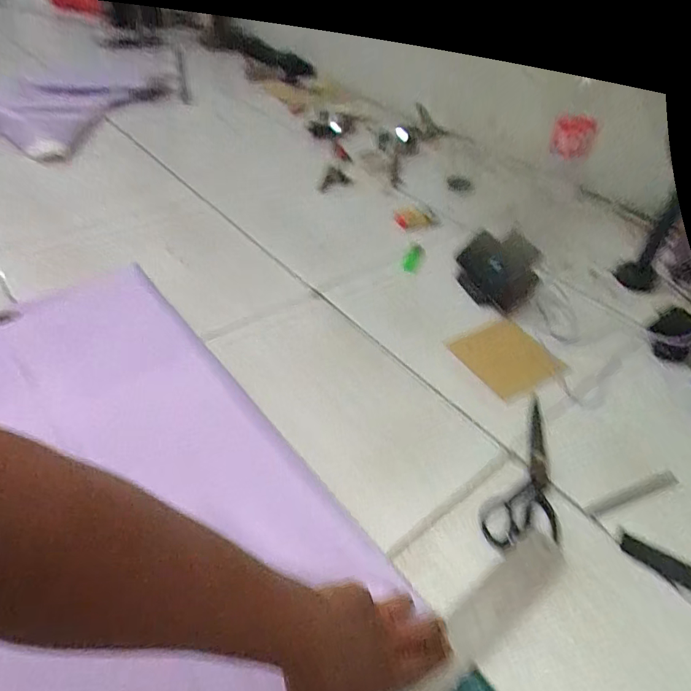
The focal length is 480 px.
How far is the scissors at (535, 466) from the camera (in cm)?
57.5
